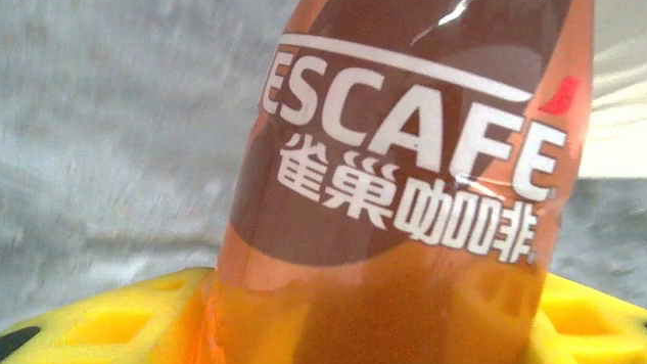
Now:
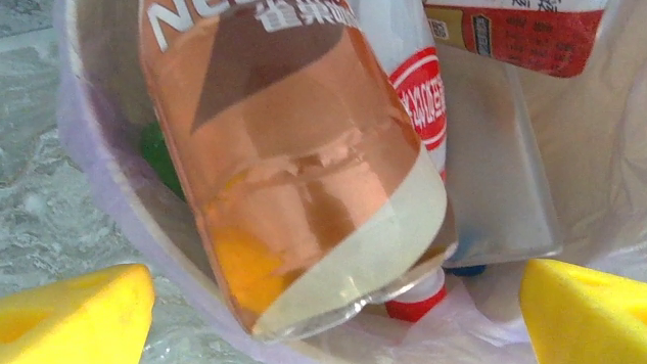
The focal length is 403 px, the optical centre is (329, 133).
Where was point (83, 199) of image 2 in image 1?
out of view
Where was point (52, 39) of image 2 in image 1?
out of view
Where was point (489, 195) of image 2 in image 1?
out of view
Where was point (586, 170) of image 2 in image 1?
out of view
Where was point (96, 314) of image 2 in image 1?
on the gripper
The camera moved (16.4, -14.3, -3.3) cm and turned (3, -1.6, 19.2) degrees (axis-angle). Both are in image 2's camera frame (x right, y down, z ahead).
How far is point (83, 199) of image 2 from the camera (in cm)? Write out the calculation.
Same point in image 1: out of view, so can't triangulate
Estimated depth ≈ 37.8 cm
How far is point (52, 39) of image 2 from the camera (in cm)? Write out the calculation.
Same point in image 1: out of view, so can't triangulate
Estimated depth ≈ 42.1 cm
